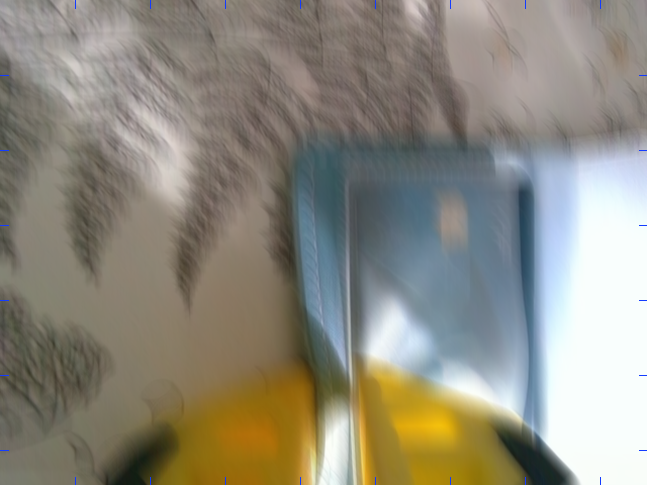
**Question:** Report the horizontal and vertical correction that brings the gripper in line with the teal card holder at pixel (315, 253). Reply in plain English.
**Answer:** 0.4 cm left and 3.2 cm up.

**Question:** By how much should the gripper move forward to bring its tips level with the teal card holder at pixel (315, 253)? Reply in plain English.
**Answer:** 0.8 cm.

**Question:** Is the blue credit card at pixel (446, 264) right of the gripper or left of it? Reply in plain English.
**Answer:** Going by the photo, right.

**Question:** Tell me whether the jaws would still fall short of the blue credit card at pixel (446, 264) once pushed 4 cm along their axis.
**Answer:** no

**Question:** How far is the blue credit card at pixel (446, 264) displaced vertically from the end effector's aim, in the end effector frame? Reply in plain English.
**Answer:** 2.3 cm up.

